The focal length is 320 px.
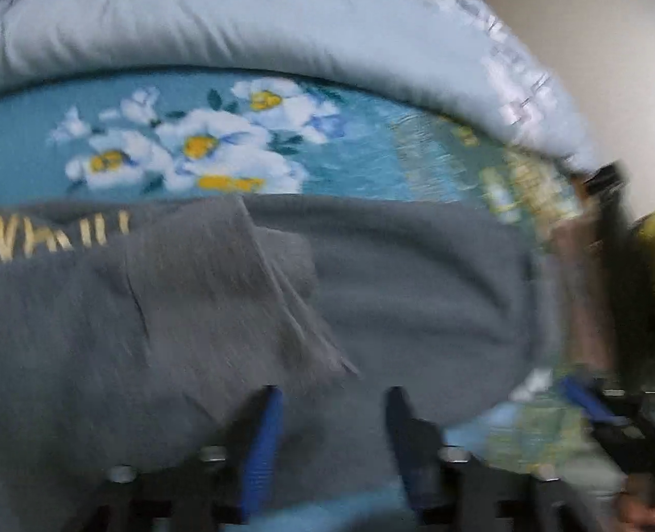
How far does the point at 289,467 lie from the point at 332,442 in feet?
0.102

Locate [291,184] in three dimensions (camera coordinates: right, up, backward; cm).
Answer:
(-2.6, 6.1, -23.0)

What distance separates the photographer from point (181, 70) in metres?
0.207

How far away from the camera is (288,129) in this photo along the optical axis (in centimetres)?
24.3

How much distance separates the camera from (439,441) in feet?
0.255

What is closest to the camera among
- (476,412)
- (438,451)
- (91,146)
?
(438,451)

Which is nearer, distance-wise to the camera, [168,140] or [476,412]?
[168,140]

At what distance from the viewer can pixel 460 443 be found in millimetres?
236

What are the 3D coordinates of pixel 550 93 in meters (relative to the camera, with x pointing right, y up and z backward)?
(0.673, 0.567, -0.697)

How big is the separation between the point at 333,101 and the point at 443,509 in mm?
312

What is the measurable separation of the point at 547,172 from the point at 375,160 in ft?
2.023

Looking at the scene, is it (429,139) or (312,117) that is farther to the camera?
(429,139)

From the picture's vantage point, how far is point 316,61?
24.7 centimetres

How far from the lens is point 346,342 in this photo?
19.8 cm

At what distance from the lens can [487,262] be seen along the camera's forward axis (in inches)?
10.34

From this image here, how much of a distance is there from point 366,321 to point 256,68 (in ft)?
0.754

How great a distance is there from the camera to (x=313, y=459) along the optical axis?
0.532 feet

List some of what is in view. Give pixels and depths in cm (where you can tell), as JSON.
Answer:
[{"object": "grey garment", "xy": [376, 283], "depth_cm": 21.8}, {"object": "teal flowered bed cover", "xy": [350, 154], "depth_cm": 26.8}, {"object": "pale blue flowered quilt", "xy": [221, 15]}]
